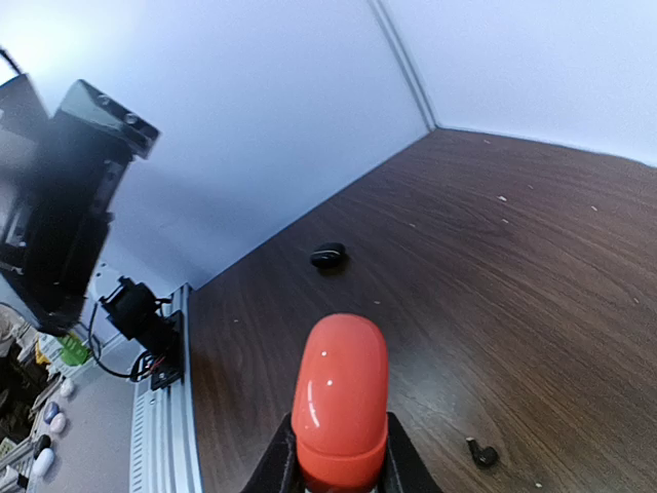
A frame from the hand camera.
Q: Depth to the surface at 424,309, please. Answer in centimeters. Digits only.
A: 37.7
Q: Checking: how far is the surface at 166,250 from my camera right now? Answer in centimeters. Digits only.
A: 70.3
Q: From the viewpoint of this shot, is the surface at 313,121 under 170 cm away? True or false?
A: true
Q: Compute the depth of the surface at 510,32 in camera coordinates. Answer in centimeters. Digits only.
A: 45.7
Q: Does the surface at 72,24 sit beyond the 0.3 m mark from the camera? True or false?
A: true
